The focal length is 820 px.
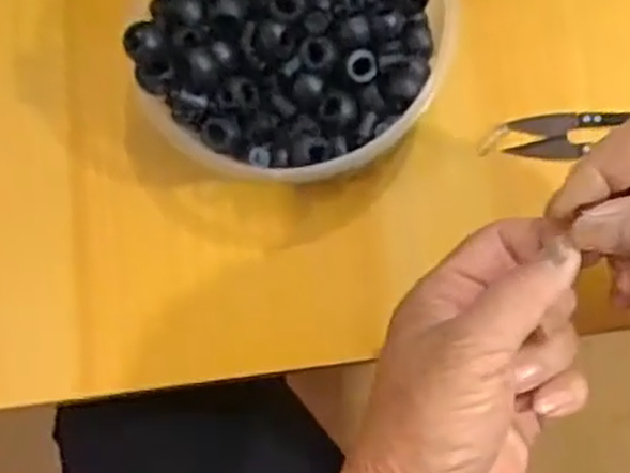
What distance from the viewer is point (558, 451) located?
0.911 m

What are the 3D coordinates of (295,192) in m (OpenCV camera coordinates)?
(-0.008, -0.021, 0.409)

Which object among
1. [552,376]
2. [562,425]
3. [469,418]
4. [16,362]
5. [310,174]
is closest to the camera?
[469,418]

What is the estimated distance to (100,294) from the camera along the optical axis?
41.8 cm

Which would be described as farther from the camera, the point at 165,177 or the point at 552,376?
the point at 165,177

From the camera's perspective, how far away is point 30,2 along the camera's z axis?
1.542ft

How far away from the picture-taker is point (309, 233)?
1.325ft

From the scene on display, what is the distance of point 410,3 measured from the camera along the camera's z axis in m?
0.377

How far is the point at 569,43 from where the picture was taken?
1.305 ft

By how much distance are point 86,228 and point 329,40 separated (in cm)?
15.5

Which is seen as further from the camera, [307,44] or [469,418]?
[307,44]

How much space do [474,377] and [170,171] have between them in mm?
225

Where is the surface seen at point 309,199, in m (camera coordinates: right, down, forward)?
(-0.002, -0.017, 0.407)

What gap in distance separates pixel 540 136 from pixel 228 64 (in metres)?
0.147

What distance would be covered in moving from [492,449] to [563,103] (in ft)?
0.625

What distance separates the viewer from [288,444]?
450 mm

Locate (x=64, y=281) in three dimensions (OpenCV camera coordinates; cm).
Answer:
(-12.2, 2.4, 42.8)

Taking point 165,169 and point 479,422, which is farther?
point 165,169

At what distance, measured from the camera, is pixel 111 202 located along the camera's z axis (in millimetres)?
434

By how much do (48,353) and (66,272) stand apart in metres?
0.042

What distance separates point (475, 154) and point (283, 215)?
9.7 cm

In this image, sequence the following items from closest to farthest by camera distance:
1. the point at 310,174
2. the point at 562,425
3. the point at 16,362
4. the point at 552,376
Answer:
the point at 552,376, the point at 310,174, the point at 16,362, the point at 562,425

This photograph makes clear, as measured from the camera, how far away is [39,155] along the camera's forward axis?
44.6 centimetres
